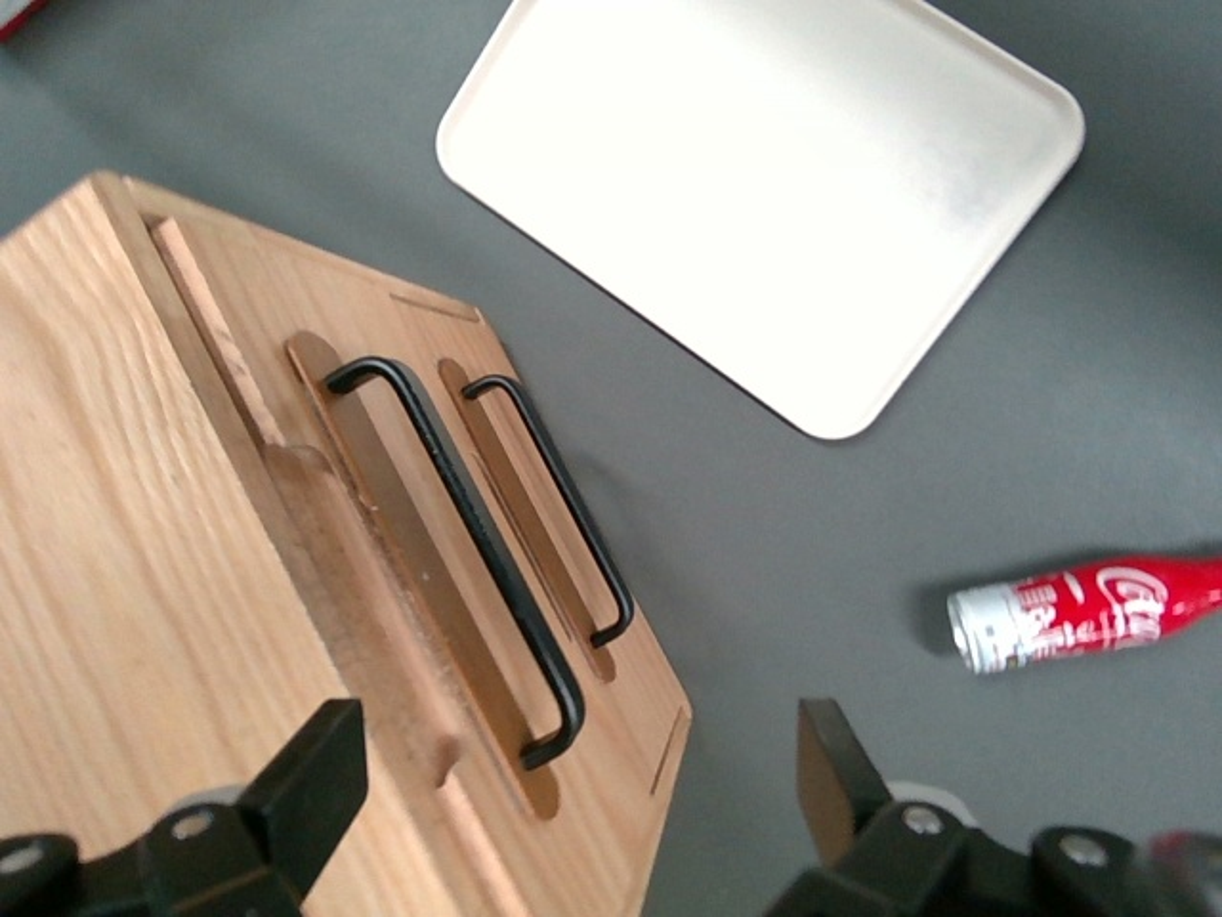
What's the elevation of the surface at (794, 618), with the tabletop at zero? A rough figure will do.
It's 0 mm up.
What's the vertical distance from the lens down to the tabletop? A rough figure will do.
It's 530 mm up.
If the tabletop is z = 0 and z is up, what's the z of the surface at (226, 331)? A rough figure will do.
It's 318 mm up.
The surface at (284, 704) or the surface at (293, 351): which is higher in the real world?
The surface at (284, 704) is higher.
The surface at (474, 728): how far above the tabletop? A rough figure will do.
It's 296 mm up.
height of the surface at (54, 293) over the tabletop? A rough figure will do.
It's 332 mm up.
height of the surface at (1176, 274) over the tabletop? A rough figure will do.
It's 0 mm up.
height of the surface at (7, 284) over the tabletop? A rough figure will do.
Its height is 332 mm.
